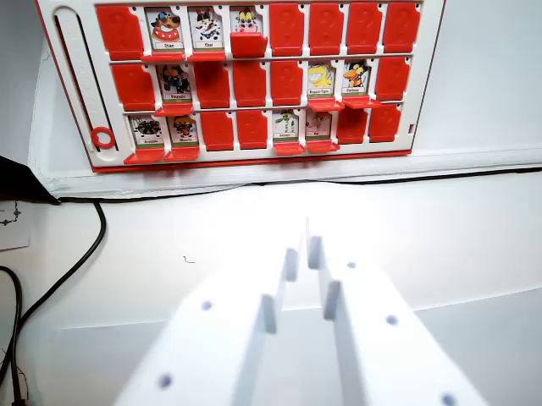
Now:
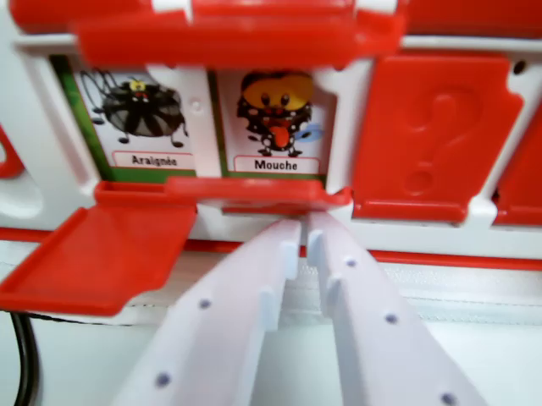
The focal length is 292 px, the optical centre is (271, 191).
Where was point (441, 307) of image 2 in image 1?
[240, 178]
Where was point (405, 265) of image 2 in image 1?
[228, 167]
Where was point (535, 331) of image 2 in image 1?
[275, 187]
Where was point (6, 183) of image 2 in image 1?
[103, 150]
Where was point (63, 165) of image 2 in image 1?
[128, 141]
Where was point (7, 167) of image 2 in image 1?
[109, 144]
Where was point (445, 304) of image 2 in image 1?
[241, 177]
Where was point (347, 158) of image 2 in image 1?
[201, 134]
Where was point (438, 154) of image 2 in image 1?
[220, 131]
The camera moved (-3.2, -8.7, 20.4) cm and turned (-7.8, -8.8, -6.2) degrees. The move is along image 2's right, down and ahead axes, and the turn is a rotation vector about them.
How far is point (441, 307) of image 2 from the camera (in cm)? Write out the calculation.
In image 1: (240, 178)
Lens distortion: small
Corrected for the turn = (240, 178) rotated by (7.8, 8.8, 6.2) degrees = (289, 137)
Disparity in y = 137 - 307 = -170 px
Pixels from centre = 137 - 191 = -54 px
Depth = (focal length * move down - pixels from centre * move ahead) / disparity = (292 * (-8.7) - (-54) * 20.4) / (-170) = (-2540.4 - (-1101.6)) / (-170) = -1438.8 / (-170) = 8.5 cm
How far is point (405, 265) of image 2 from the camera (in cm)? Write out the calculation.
In image 1: (228, 167)
Lens distortion: small
Corrected for the turn = (228, 167) rotated by (7.8, 8.8, 6.2) degrees = (278, 125)
Disparity in y = 125 - 265 = -140 px
Pixels from centre = 125 - 191 = -66 px
Depth = (focal length * move down - pixels from centre * move ahead) / disparity = (292 * (-8.7) - (-66) * 20.4) / (-140) = (-2540.4 - (-1346.4)) / (-140) = -1194 / (-140) = 8.5 cm
